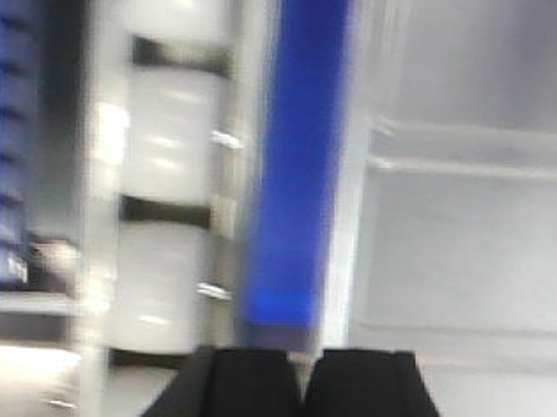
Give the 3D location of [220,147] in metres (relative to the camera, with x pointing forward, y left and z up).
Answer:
(0.203, 0.014, 0.014)

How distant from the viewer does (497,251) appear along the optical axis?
0.684ft

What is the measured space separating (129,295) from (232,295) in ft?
0.093

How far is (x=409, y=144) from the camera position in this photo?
0.195 meters

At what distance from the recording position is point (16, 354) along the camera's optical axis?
0.739ft

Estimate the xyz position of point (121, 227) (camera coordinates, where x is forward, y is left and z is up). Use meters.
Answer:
(0.202, 0.037, -0.004)

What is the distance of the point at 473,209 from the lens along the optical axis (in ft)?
0.675

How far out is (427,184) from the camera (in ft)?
0.659

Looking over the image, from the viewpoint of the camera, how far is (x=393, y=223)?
200 millimetres

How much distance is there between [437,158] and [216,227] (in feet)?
0.180

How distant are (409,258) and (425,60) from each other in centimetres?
4.6

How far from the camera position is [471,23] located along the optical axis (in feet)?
0.616

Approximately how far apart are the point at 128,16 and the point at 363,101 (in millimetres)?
56

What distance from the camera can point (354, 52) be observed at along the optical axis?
0.190 meters

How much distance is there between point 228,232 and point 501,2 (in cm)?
8.1

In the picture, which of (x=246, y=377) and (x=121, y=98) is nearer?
(x=246, y=377)

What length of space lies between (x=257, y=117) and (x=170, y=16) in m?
0.031

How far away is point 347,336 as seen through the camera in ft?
0.644

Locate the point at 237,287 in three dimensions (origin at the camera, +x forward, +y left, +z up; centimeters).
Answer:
(21.7, 1.0, -2.0)

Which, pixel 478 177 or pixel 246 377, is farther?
pixel 478 177
